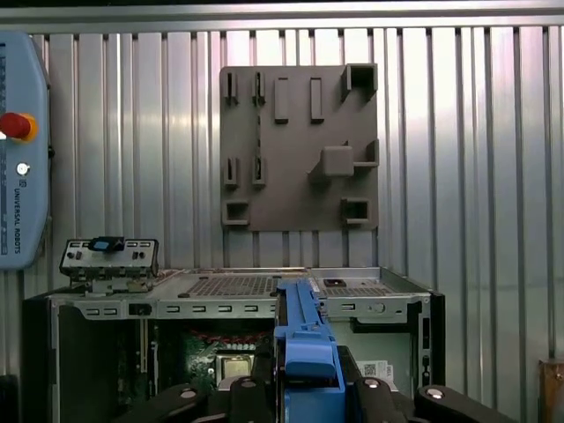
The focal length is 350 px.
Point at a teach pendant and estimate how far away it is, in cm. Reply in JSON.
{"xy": [17, 149], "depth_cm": 42.0}
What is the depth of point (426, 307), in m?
0.298
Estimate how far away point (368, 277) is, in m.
0.451
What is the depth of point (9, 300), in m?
0.463
